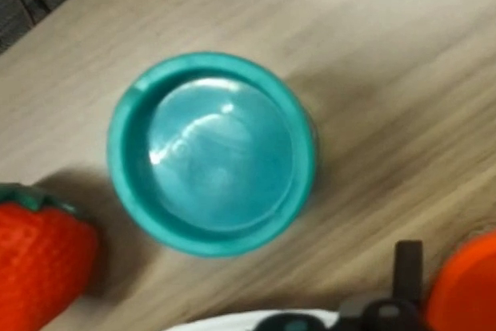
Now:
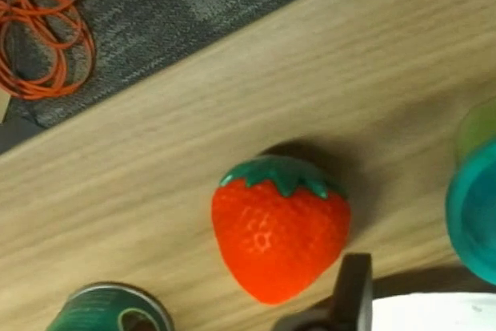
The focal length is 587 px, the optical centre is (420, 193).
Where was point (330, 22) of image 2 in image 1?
[59, 47]
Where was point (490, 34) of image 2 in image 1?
[217, 29]
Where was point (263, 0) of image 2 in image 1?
hidden
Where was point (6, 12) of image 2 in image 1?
hidden
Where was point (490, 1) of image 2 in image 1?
out of view
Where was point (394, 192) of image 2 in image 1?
hidden
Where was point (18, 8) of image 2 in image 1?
hidden
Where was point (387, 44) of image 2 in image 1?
[119, 58]
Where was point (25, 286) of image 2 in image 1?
out of view
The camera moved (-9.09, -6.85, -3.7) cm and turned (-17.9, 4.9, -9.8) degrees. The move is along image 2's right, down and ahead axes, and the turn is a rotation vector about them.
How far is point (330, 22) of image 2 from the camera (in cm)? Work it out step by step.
In image 1: (59, 47)
Lens distortion: small
Without the rotation = (59, 47) rotated by (17.9, -4.9, 9.8) degrees = (-29, -273)
Disparity in x = -29 − 330 = -359 px
Pixels from centre = -29 − 420 = -449 px
Depth = (focal length × move right − pixels from centre × move ahead) / disparity = (587 × (-9.09) − (-449) × (-3.7)) / (-359) = (-5335.83 − 1661.3) / (-359) = -6997.13 / (-359) = 19.5 cm
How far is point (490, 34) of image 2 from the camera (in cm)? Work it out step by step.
In image 1: (217, 29)
Lens distortion: small
Without the rotation = (217, 29) rotated by (17.9, -4.9, 9.8) degrees = (174, -253)
Disparity in x = 174 − 490 = -316 px
Pixels from centre = 174 − 420 = -246 px
Depth = (focal length × move right − pixels from centre × move ahead) / disparity = (587 × (-9.09) − (-246) × (-3.7)) / (-316) = (-5335.83 − 910.2) / (-316) = -6246.03 / (-316) = 19.8 cm
